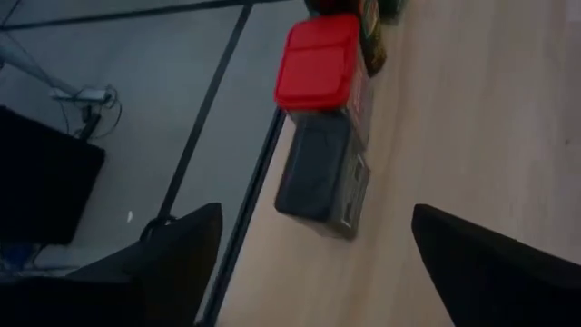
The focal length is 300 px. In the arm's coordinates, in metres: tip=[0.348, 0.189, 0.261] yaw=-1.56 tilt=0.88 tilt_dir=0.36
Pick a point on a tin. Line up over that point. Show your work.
Tin: at (324, 177)
Spot straight below the gripper: (367, 259)
Error right in the picture ~ -0.006 m
Error up in the picture ~ 0.031 m
Picture right, in the arm's axes = (cos(yaw), sin(yaw)) = (cos(-1.56), sin(-1.56)) = (0.011, -1.000)
Picture up, in the arm's axes = (-sin(yaw), cos(yaw)) = (1.000, 0.011)
Move = error right * picture right + error up * picture up = -0.006 * (0.011, -1.000) + 0.031 * (1.000, 0.011) = (0.031, 0.006) m
New position = tip + move = (0.348, 0.189) + (0.031, 0.006) = (0.379, 0.195) m
Distance to move = sqrt(0.031**2 + 0.006**2) = 0.032 m
Lined up to begin with (within 0.02 m)? 0.032 >= 0.02, so no
